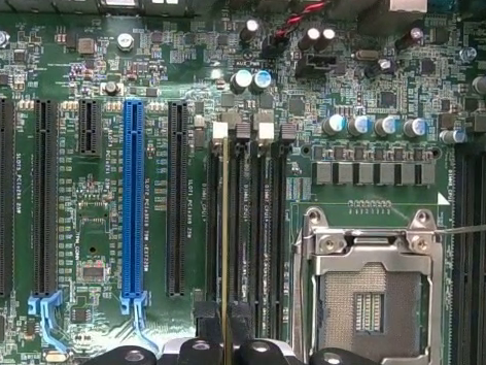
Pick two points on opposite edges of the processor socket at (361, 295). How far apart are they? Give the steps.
True size ~ 7.6 cm
Edges: (294, 294), (442, 297)
Size in the image = sqrt((442 - 294)**2 + (297 - 294)**2) = 148 px
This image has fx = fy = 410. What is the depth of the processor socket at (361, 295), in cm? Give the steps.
Distance from the camera = focal length * true size / size in the image = 410 * 7.6 / 148 = 21.1 cm
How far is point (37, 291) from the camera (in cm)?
18.4
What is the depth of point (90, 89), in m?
0.193
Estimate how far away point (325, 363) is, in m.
0.096
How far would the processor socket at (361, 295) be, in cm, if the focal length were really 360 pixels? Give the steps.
Distance from the camera = focal length * true size / size in the image = 360 * 7.6 / 148 = 18.5 cm
